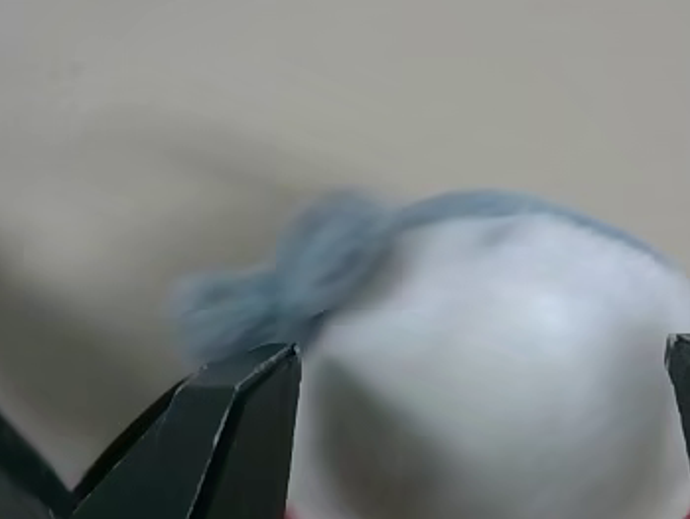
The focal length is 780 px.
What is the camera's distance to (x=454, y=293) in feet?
0.346

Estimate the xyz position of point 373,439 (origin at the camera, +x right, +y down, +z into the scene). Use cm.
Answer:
(0.4, 2.4, 10.4)

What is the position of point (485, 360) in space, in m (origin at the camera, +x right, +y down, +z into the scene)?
(0.019, 0.013, 0.101)

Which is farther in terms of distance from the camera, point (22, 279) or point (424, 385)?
point (22, 279)

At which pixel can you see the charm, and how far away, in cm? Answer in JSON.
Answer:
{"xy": [489, 417], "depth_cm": 10.0}

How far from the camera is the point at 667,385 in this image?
0.105m

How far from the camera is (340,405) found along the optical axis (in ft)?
0.342

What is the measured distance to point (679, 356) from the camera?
0.300ft

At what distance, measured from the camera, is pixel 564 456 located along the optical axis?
0.100 m

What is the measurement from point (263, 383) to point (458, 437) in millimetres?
33

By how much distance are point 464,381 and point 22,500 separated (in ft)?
0.238

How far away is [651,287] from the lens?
4.40 inches

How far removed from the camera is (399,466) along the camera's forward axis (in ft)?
0.339

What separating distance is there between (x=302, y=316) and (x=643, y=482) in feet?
0.184

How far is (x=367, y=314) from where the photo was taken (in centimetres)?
10.9
